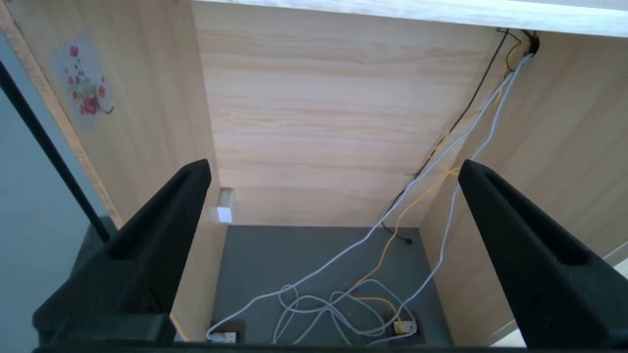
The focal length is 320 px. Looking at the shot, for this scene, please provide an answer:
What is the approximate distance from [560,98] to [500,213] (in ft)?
2.352

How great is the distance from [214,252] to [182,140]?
438mm

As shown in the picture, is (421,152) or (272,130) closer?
(272,130)

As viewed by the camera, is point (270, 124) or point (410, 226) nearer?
point (270, 124)

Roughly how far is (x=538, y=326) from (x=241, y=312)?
969 millimetres

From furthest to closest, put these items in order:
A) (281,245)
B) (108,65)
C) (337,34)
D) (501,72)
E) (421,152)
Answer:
(281,245)
(421,152)
(501,72)
(337,34)
(108,65)

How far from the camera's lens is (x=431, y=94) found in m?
0.820

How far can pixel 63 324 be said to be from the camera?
0.227 ft

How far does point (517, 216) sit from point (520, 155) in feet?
2.512

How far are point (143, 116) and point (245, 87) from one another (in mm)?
376

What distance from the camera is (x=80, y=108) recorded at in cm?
29.0

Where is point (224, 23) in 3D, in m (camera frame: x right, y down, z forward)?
(-0.181, -0.339, 0.666)

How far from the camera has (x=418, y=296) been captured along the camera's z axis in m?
1.062

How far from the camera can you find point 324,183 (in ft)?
3.345

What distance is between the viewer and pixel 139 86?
41.1 centimetres

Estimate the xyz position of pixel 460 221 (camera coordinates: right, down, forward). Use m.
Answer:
(0.417, 0.084, 0.963)

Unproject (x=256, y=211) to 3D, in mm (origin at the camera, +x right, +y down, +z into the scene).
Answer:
(-187, 65, 1085)

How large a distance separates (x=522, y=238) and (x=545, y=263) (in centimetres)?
1.0

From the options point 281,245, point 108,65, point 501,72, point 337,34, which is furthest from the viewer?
point 281,245

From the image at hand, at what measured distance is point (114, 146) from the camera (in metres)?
0.350

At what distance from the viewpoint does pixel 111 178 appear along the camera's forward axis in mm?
347

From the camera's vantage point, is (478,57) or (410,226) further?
(410,226)

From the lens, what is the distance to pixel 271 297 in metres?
1.003
